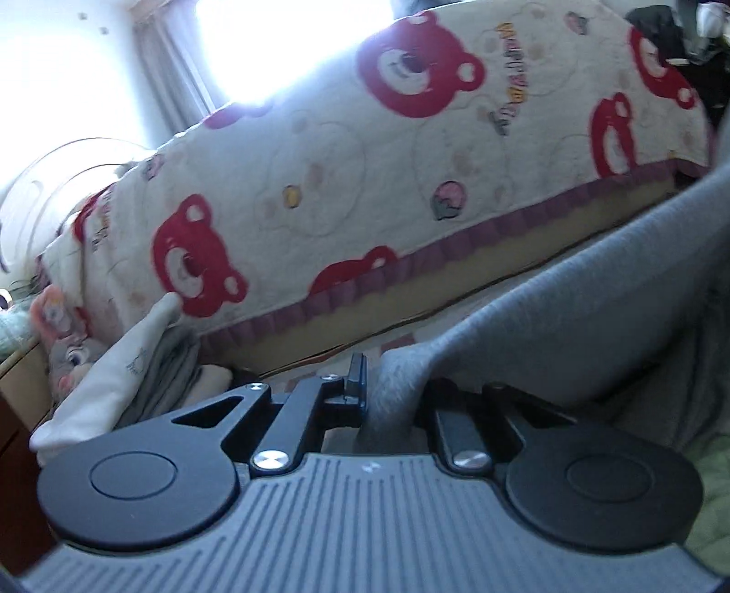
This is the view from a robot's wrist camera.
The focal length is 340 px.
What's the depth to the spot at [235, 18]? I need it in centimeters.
I'd say 196.5 centimeters.
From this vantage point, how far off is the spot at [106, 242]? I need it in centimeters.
It's about 65.9 centimeters away.
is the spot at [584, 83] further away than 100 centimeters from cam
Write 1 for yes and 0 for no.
0
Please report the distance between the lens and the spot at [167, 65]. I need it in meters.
2.059 meters, roughly.
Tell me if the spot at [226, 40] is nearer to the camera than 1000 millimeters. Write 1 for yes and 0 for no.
0
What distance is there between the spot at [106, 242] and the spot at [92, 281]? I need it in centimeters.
My estimate is 11.3 centimeters.
